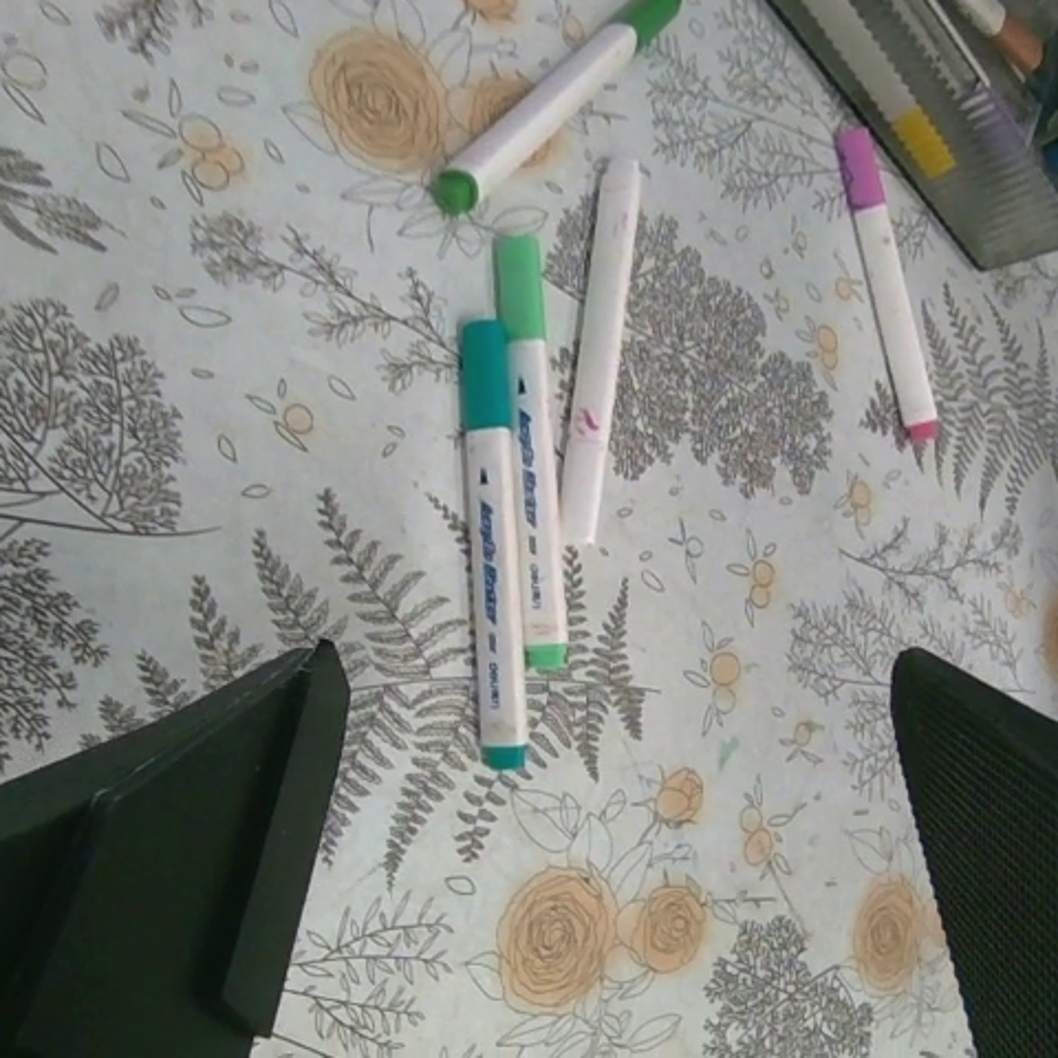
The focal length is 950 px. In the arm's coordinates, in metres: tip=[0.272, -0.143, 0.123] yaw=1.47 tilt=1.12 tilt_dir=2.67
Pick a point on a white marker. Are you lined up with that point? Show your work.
White marker: at (618, 192)
Where the gripper would land if lowered straight down: (347, 657)
Offset right in the image ≈ 0.075 m
Offset up in the image ≈ 0.143 m
Image right, in the arm's axes = (cos(yaw), sin(yaw)) = (cos(1.47), sin(1.47)) = (0.101, 0.995)
Image up, in the arm's axes = (-sin(yaw), cos(yaw)) = (-0.995, 0.101)
Move = offset right * image right + offset up * image up = 0.075 * (0.101, 0.995) + 0.143 * (-0.995, 0.101) = (-0.135, 0.089) m
New position = tip + move = (0.272, -0.143) + (-0.135, 0.089) = (0.137, -0.054) m
Length of the move = sqrt((-0.135)^2 + 0.089^2) = 0.162 m
Lined up (within 0.02 m)? 0.162 >= 0.02, so no
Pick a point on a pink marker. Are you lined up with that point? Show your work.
Pink marker: at (891, 298)
Where the gripper would land if lowered straight down: (347, 657)
Offset right in the image ≈ 0.206 m
Offset up in the image ≈ 0.139 m
Image right, in the arm's axes = (cos(yaw), sin(yaw)) = (cos(1.47), sin(1.47)) = (0.101, 0.995)
Image up, in the arm's axes = (-sin(yaw), cos(yaw)) = (-0.995, 0.101)
Move = offset right * image right + offset up * image up = 0.206 * (0.101, 0.995) + 0.139 * (-0.995, 0.101) = (-0.117, 0.219) m
New position = tip + move = (0.272, -0.143) + (-0.117, 0.219) = (0.155, 0.076) m
Length of the move = sqrt((-0.117)^2 + 0.219^2) = 0.248 m
Lined up (within 0.02 m)? 0.248 >= 0.02, so no
